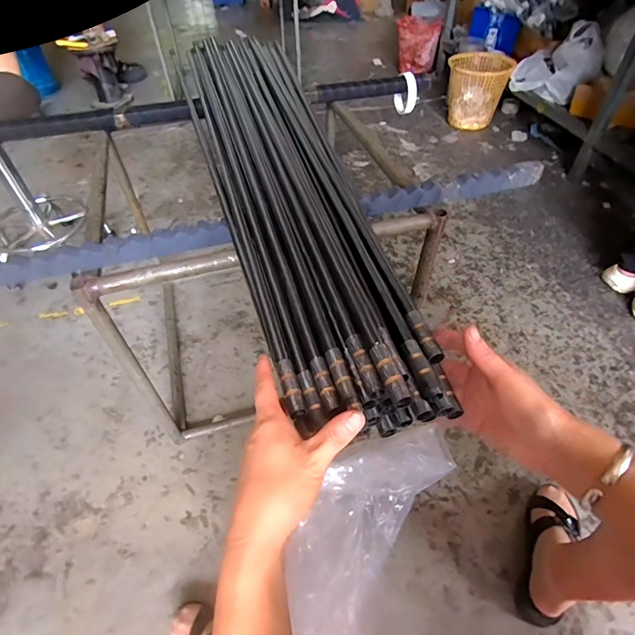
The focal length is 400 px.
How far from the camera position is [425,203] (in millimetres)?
623

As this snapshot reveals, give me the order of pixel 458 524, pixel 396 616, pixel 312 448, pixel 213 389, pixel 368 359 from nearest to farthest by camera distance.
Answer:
pixel 312 448 → pixel 368 359 → pixel 396 616 → pixel 458 524 → pixel 213 389

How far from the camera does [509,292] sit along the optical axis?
3.830 ft

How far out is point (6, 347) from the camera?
1059 mm

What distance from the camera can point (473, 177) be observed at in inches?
25.11

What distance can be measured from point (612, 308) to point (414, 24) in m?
1.897

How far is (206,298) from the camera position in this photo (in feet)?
3.863

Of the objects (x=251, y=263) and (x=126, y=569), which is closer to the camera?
(x=251, y=263)

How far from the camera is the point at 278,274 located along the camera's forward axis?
17.66 inches

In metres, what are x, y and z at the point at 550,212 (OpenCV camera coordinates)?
(0.829, -0.373, 1.432)

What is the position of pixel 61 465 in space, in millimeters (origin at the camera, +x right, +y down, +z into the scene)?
(-552, 320, 867)

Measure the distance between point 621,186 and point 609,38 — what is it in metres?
0.575

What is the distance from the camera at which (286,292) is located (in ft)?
1.407

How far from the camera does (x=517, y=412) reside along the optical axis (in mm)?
332

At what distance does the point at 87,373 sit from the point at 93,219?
54.5cm

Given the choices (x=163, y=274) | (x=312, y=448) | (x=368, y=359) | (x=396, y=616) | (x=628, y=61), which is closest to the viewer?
(x=312, y=448)

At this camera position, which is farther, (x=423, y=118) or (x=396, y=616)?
(x=423, y=118)

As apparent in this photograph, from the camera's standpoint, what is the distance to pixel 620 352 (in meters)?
1.014

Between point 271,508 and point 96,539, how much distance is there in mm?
700

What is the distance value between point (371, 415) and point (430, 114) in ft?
6.769

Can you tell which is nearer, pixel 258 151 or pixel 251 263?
pixel 251 263

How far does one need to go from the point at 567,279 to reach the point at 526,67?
1.090 m

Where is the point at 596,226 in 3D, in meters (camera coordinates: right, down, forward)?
(0.923, -0.302, 1.330)
